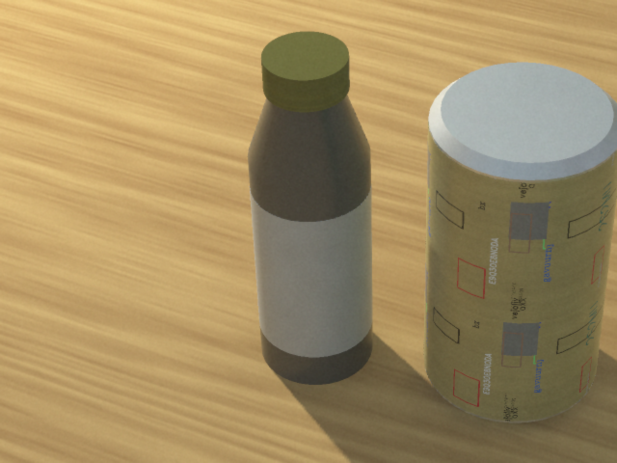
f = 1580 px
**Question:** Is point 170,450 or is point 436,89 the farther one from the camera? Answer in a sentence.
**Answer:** From the camera's viewpoint, the farther of point 170,450 and point 436,89 is point 436,89.

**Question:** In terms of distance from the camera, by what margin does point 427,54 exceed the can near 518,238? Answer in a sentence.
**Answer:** Behind the can near 518,238, at a greater camera distance, sits point 427,54, by 252 millimeters.

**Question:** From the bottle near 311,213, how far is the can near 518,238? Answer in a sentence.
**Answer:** The vector from the bottle near 311,213 to the can near 518,238 has a length of 74 millimeters.

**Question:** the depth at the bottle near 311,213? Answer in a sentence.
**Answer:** The distance from the camera to the bottle near 311,213 is 554 millimeters.

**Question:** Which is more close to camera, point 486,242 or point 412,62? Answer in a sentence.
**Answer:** In this photo, of point 486,242 and point 412,62, the one closer to the camera is point 486,242.

